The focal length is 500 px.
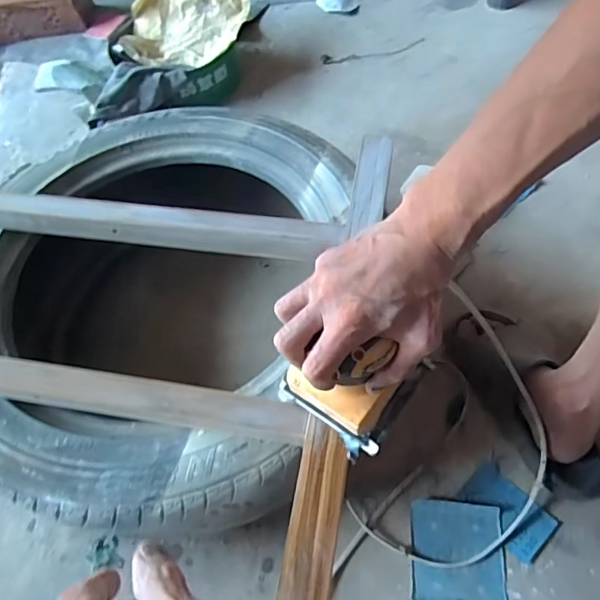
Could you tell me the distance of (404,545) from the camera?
61.7cm

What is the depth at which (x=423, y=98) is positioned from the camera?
3.341 ft

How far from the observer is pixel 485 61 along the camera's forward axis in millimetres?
1049

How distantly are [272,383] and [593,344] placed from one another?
362mm

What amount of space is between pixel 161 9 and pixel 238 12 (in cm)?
16.8

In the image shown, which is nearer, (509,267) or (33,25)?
(509,267)

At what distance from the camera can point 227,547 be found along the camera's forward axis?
0.636m

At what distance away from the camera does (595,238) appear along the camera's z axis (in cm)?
80.2

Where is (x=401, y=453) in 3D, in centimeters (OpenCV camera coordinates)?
(13.8, 20.8, 67.5)

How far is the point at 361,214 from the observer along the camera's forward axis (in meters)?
0.577

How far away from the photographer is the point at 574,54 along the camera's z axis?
0.273 m

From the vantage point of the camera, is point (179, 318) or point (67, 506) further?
point (179, 318)

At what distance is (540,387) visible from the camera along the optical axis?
618mm

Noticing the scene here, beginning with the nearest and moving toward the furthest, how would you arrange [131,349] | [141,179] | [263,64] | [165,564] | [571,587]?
[165,564] < [571,587] < [141,179] < [131,349] < [263,64]

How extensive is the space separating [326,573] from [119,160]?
24.27 inches

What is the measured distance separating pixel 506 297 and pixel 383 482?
13.41 inches

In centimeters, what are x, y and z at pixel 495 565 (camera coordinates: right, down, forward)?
(23.6, 32.0, 59.7)

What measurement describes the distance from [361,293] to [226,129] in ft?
1.601

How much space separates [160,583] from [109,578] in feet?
0.197

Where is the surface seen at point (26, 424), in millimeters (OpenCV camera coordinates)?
(-285, 130, 534)

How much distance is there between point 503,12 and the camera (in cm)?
113.1

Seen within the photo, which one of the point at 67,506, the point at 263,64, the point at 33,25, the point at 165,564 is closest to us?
the point at 165,564

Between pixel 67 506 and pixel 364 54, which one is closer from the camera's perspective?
pixel 67 506
